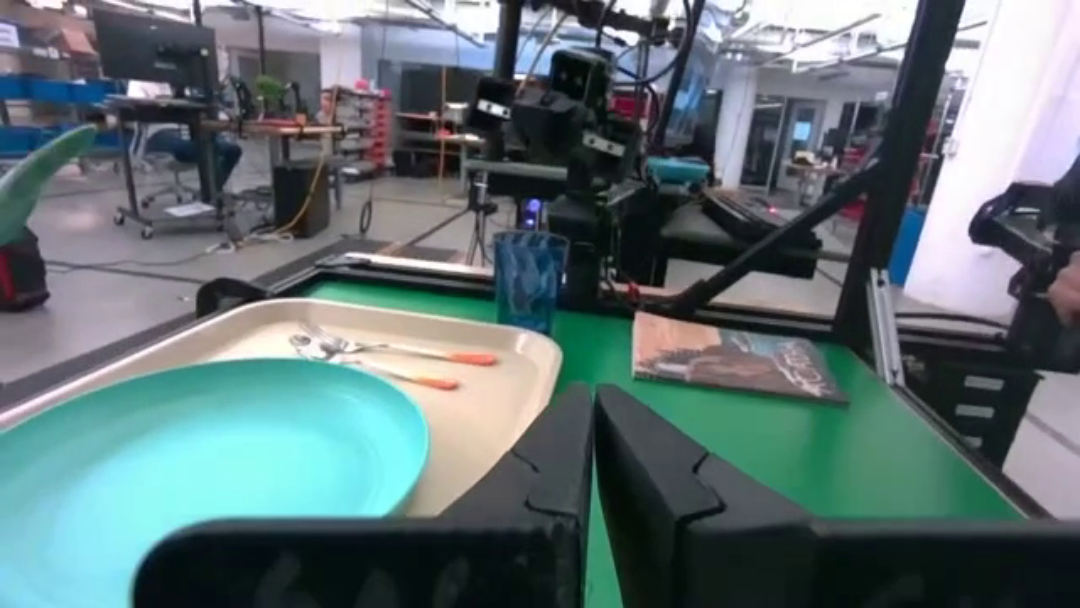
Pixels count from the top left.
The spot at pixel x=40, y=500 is 0.030 metres above the work surface.
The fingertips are 0.211 metres off the work surface.
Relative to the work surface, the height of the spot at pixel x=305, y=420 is 0.022 metres.
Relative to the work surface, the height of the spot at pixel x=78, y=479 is 0.027 metres.
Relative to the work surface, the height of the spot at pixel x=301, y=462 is 0.019 metres.
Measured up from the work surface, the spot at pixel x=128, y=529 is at 0.024 metres.
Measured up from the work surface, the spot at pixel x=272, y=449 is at 0.019 metres.
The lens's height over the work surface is 0.269 metres.
